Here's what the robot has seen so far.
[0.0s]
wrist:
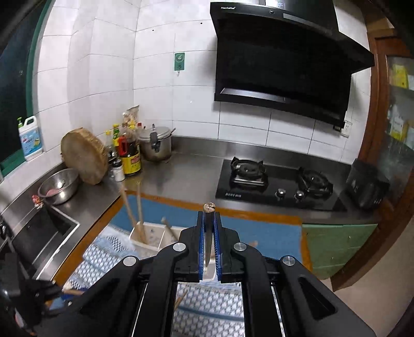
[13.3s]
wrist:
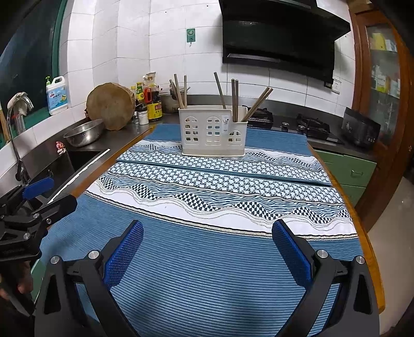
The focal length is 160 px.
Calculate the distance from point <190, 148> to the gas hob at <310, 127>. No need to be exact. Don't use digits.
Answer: eighty-seven centimetres
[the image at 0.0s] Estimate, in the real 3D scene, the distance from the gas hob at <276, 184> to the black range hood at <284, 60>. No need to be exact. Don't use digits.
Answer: seventy-two centimetres
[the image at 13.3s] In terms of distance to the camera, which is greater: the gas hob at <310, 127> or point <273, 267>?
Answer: the gas hob at <310, 127>
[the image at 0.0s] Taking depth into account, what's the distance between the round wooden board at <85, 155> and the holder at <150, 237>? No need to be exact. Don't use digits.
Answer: fifty-nine centimetres
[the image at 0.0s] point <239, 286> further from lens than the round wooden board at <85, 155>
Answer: no
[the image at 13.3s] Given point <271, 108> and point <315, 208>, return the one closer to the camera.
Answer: point <315, 208>
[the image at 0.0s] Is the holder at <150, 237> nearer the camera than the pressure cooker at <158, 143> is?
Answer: yes
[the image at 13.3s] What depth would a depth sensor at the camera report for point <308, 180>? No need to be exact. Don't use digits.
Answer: thirty-six centimetres
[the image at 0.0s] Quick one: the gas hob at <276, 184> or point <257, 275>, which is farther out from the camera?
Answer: the gas hob at <276, 184>
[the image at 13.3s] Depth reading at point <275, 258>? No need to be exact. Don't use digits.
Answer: twenty-one centimetres
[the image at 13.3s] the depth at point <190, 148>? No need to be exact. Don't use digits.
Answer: forty-seven centimetres
